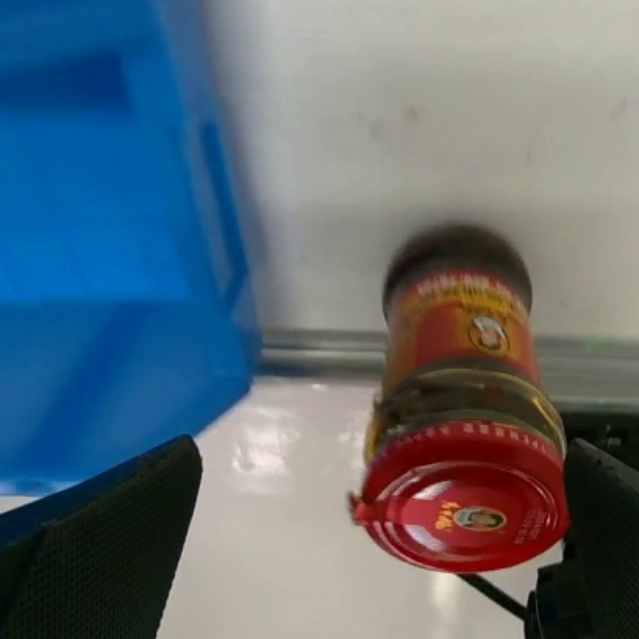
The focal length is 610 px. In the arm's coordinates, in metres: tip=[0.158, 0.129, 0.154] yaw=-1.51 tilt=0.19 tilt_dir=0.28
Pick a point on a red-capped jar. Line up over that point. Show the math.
Red-capped jar: pixel (463, 496)
Going straight down, the gripper lands at: (408, 202)
Offset right in the picture ≈ 0.022 m
Offset up in the picture ≈ -0.028 m
Picture right, in the arm's axes = (cos(yaw), sin(yaw)) = (cos(-1.51), sin(-1.51)) = (0.061, -0.998)
Picture up, in the arm's axes = (-sin(yaw), cos(yaw)) = (0.998, 0.061)
Move = offset right × picture right + offset up × picture up = 0.022 × (0.061, -0.998) + (-0.028) × (0.998, 0.061) = (-0.027, -0.024) m
Target = tip + move = (0.158, 0.129) + (-0.027, -0.024) = (0.131, 0.105) m
Length of the move = √((-0.027)² + (-0.024)²) = 0.036 m
Lined up before moving (within 0.02 m)? 0.036 ≥ 0.02, so no
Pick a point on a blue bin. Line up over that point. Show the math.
Blue bin: pixel (82, 324)
Going straight down, the gripper lands at: (408, 202)
Offset right in the picture ≈ -0.151 m
Offset up in the picture ≈ -0.053 m
Picture right, in the arm's axes = (cos(yaw), sin(yaw)) = (cos(-1.51), sin(-1.51)) = (0.061, -0.998)
Picture up, in the arm's axes = (-sin(yaw), cos(yaw)) = (0.998, 0.061)
Move = offset right × picture right + offset up × picture up = -0.151 × (0.061, -0.998) + (-0.053) × (0.998, 0.061) = (-0.062, 0.147) m
Target = tip + move = (0.158, 0.129) + (-0.062, 0.147) = (0.096, 0.276) m
Length of the move = √((-0.062)² + 0.147²) = 0.160 m
Lined up before moving (within 0.02 m)? 0.160 ≥ 0.02, so no
